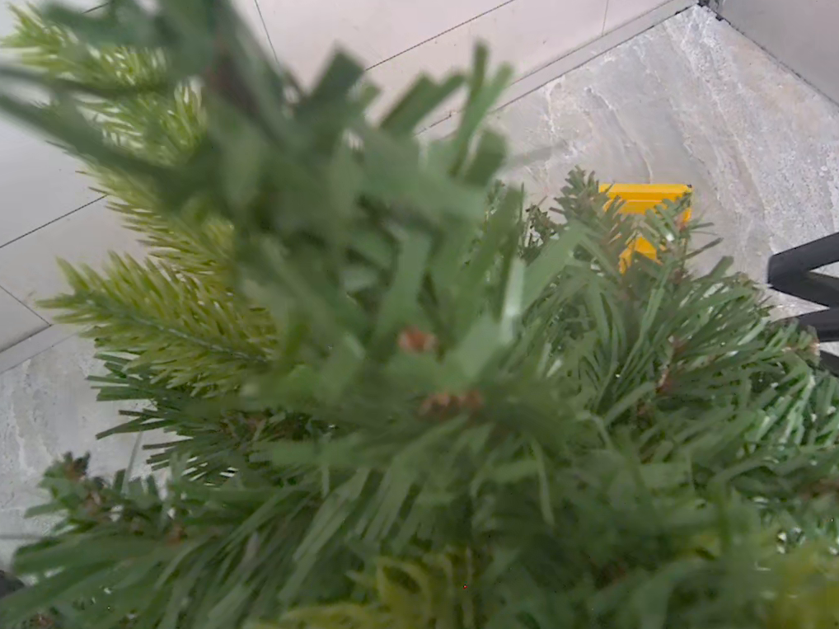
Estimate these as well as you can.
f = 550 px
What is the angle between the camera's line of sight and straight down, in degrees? 28 degrees
